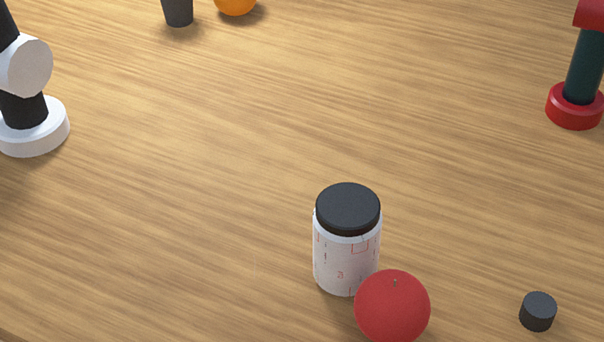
From the camera's viewpoint, the closer of pixel <390, 167> and the jar @ <345, 237> is the jar @ <345, 237>.
Measured from the camera, the cap @ <538, 311> is 77.8 cm away.
The estimated depth of pixel <528, 45> from the camera is 116.6 cm.
Pixel <327, 201> sits 77.1 cm from the camera.
